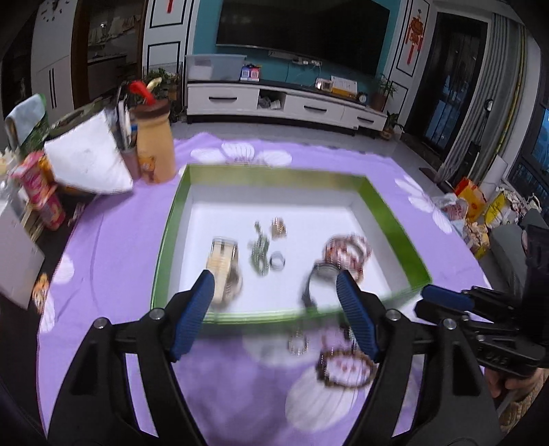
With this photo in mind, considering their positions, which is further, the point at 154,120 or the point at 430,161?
the point at 430,161

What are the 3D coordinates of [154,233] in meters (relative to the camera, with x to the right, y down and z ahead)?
(-0.165, 0.022, 0.258)

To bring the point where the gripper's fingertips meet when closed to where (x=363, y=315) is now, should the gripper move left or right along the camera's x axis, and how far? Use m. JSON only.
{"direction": "right", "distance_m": 0.037}

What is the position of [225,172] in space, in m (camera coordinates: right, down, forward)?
(-0.067, -0.062, 0.280)

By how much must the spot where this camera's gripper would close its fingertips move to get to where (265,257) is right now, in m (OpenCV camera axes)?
(-0.011, 0.015, 0.131)

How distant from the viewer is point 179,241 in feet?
0.738

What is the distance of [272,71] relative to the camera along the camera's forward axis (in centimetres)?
169.1

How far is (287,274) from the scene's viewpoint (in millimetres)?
252

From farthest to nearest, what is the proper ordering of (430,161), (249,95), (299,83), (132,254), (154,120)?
(430,161) > (299,83) > (249,95) > (154,120) > (132,254)

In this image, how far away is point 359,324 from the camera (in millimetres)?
78

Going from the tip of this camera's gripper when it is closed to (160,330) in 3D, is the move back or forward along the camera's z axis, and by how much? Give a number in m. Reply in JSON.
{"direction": "back", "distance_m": 0.068}

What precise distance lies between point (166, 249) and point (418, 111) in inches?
127.43

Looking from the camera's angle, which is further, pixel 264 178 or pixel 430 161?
pixel 430 161

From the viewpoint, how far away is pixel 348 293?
0.318 ft

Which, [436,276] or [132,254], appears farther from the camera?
[436,276]

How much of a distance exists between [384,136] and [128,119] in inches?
104.36

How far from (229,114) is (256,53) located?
68.4 cm

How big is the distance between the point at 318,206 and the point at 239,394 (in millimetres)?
296

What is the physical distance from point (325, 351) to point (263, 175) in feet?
0.778

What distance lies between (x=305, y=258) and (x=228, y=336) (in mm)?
142

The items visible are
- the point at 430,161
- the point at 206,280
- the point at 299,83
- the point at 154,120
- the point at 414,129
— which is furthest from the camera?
the point at 414,129

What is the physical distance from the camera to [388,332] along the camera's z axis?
6.4 cm

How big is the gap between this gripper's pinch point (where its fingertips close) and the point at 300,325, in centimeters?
7.3

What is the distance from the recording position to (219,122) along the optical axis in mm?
1701

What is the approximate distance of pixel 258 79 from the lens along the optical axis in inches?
60.95

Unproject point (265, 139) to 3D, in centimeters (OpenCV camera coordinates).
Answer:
(-7.0, -60.3, 155.9)

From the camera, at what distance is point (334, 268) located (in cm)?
23.1
